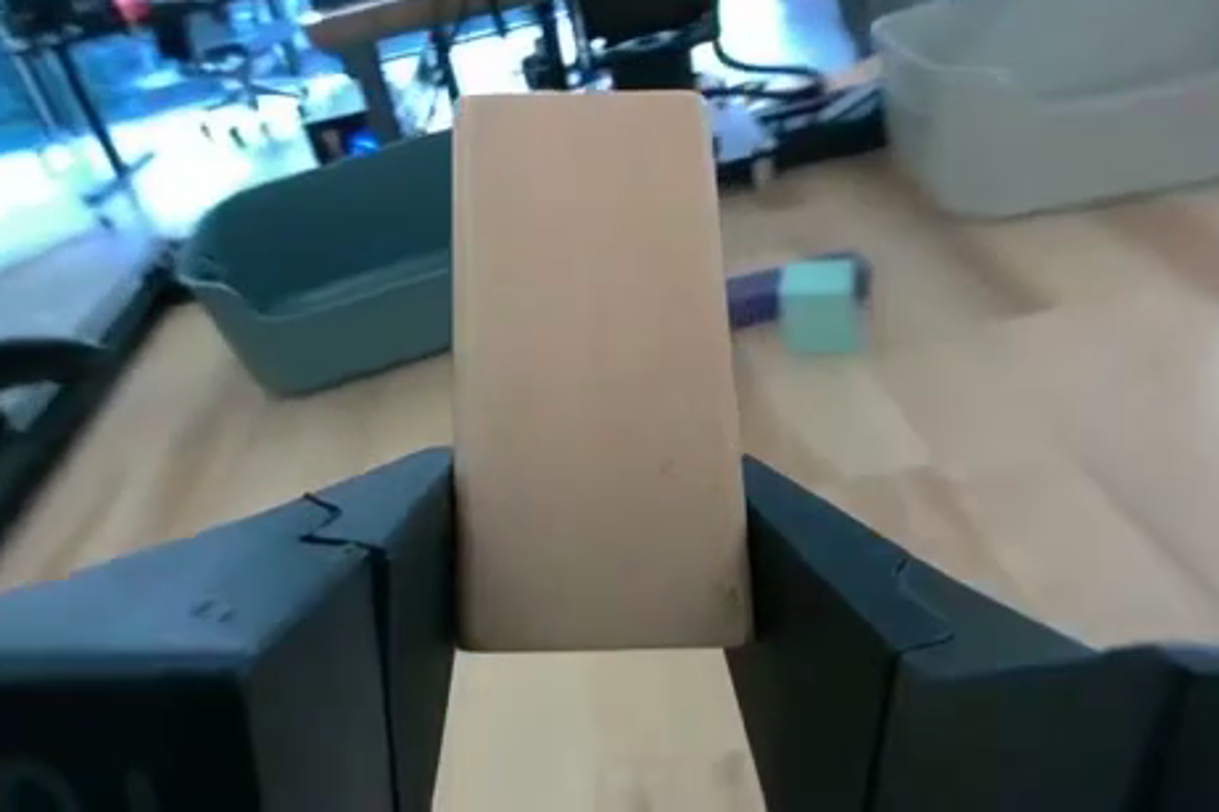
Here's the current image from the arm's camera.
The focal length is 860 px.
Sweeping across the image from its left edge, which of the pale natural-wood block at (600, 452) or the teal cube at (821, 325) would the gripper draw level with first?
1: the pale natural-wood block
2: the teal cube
1
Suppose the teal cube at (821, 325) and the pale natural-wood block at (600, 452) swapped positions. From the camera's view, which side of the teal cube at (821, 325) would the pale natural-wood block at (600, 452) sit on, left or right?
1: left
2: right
2
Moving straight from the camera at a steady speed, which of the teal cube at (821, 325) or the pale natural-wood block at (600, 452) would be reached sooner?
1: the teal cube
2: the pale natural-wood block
2
